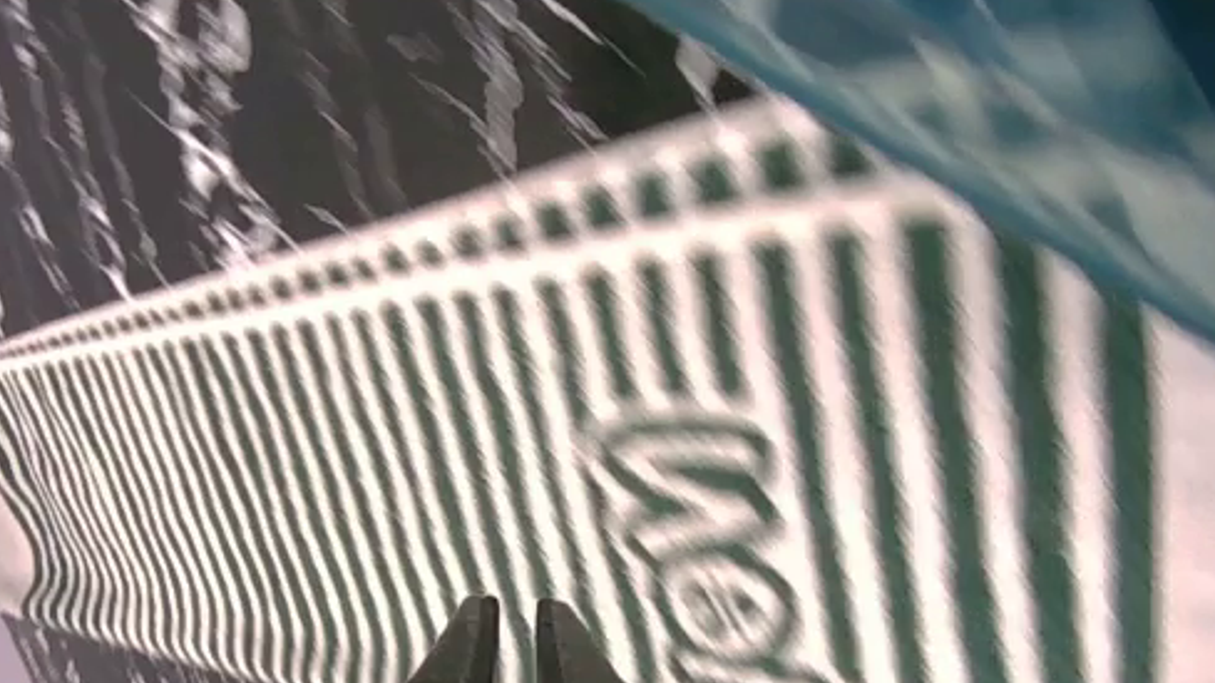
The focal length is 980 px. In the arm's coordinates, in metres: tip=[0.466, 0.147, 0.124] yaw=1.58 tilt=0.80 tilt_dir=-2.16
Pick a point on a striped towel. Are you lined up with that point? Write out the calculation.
Striped towel: pixel (910, 515)
Spot straight below the gripper: (827, 414)
Error right in the image ≈ 0.022 m
Error up in the image ≈ -0.019 m
Image right, in the arm's axes = (cos(yaw), sin(yaw)) = (cos(1.58), sin(1.58)) = (-0.009, 1.000)
Image up, in the arm's axes = (-sin(yaw), cos(yaw)) = (-1.000, -0.009)
Move = error right × image right + error up × image up = 0.022 × (-0.009, 1.000) + (-0.019) × (-1.000, -0.009) = (0.019, 0.022) m
Target = tip + move = (0.466, 0.147) + (0.019, 0.022) = (0.485, 0.169) m
Distance to move = √(0.019² + 0.022²) = 0.029 m
Lined up (within 0.02 m)? 0.029 ≥ 0.02, so no
